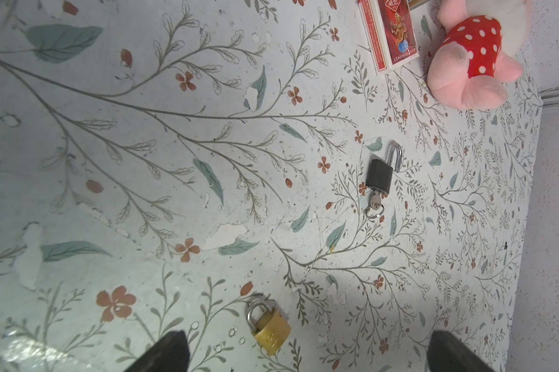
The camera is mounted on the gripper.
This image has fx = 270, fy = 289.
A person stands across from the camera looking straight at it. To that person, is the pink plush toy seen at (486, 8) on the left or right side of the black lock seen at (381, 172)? left
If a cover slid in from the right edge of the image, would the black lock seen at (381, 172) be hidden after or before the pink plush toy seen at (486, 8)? after
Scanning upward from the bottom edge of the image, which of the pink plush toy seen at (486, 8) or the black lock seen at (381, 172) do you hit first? the black lock
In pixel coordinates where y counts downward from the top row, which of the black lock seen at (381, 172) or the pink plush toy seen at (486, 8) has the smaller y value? the pink plush toy
